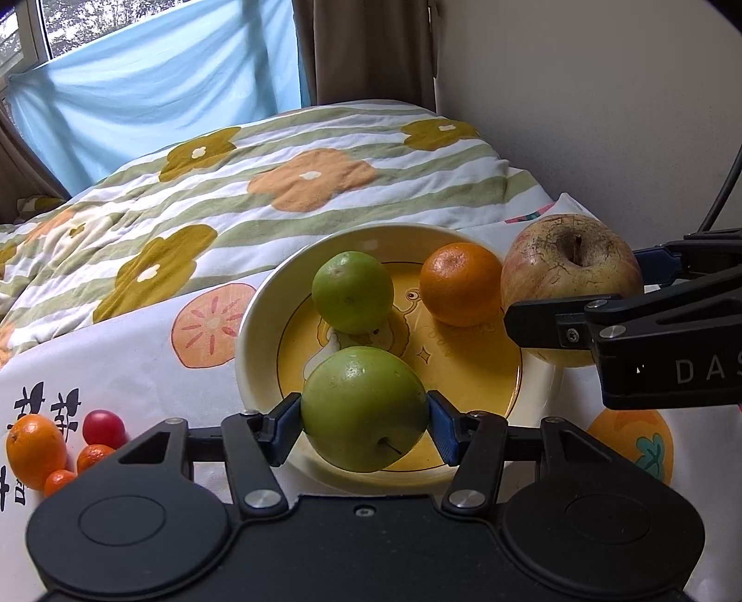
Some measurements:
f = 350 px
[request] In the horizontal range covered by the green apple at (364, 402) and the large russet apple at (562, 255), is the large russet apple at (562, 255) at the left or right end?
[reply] right
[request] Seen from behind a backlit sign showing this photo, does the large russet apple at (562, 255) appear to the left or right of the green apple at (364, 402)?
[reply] left
